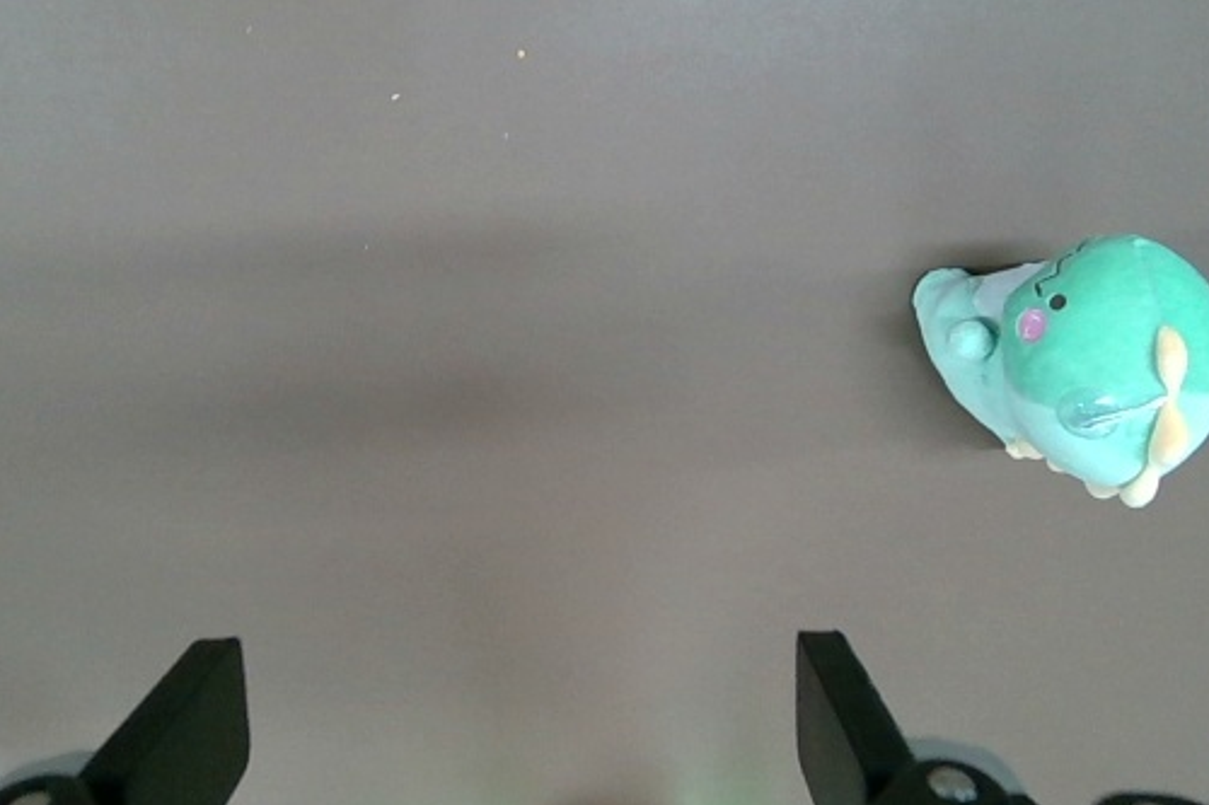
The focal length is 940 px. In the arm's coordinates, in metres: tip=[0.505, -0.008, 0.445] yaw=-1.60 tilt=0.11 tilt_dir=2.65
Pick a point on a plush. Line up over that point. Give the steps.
Plush: pixel (1096, 361)
Where the gripper would land: (594, 253)
Offset right in the image ≈ 0.240 m
Offset up in the image ≈ -0.026 m
Image right, in the arm's axes = (cos(yaw), sin(yaw)) = (cos(-1.60), sin(-1.60)) = (-0.029, -1.000)
Image up, in the arm's axes = (-sin(yaw), cos(yaw)) = (1.000, -0.029)
Move = offset right × image right + offset up × image up = 0.240 × (-0.029, -1.000) + (-0.026) × (1.000, -0.029) = (-0.033, -0.239) m
New position = tip + move = (0.505, -0.008) + (-0.033, -0.239) = (0.472, -0.247) m
Length of the move = √((-0.033)² + (-0.239)²) = 0.241 m
Lined up before moving (within 0.02 m)? 0.241 ≥ 0.02, so no
